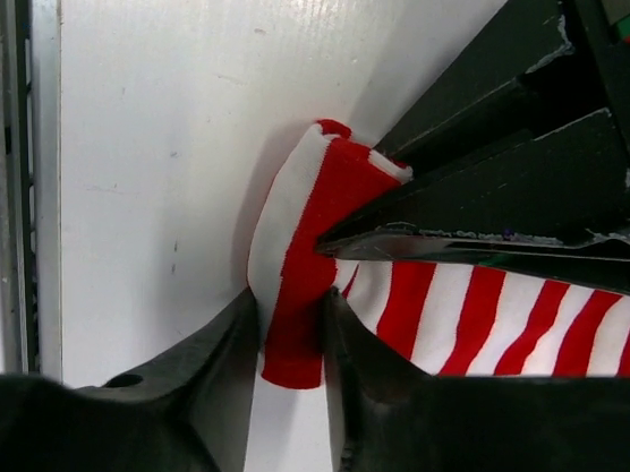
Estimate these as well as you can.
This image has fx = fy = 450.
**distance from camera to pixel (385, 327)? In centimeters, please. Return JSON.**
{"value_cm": 15.5}

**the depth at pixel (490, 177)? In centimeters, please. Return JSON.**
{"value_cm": 9.0}

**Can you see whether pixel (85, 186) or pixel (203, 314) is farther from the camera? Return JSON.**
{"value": "pixel (203, 314)"}

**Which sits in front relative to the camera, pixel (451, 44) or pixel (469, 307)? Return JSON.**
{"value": "pixel (451, 44)"}

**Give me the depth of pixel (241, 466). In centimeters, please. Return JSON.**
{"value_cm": 11.1}

